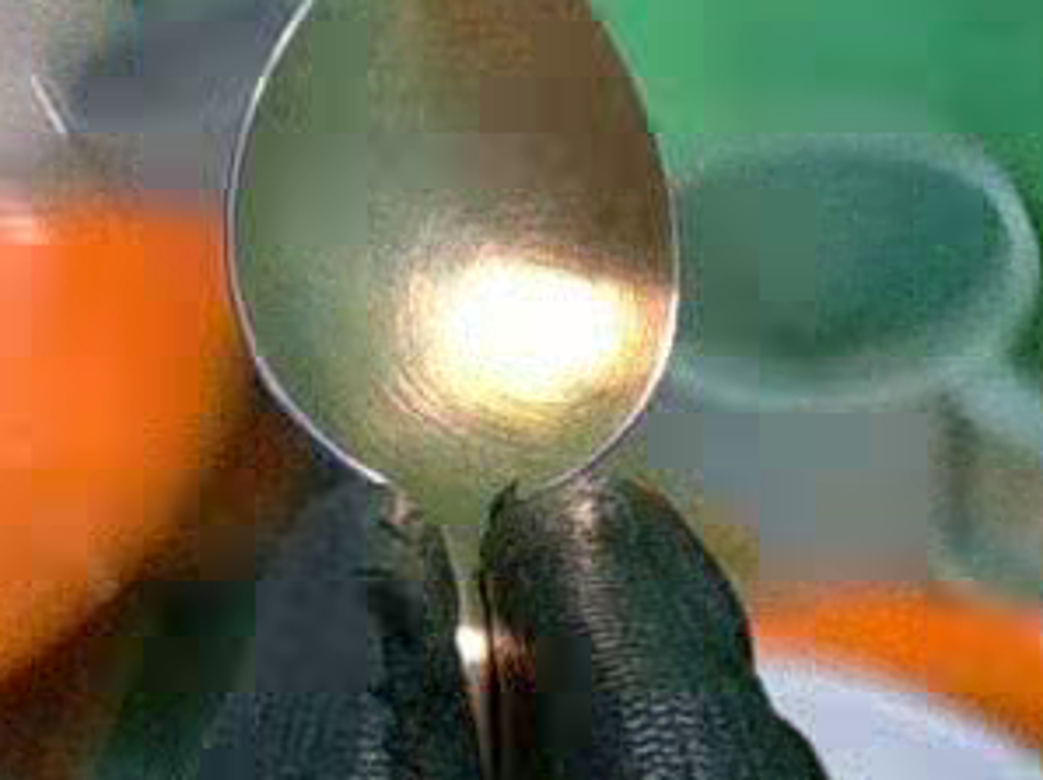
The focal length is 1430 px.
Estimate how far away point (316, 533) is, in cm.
9.4
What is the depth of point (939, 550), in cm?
29.5
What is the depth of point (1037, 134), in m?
0.282
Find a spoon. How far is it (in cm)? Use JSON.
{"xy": [456, 257], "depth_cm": 12.4}
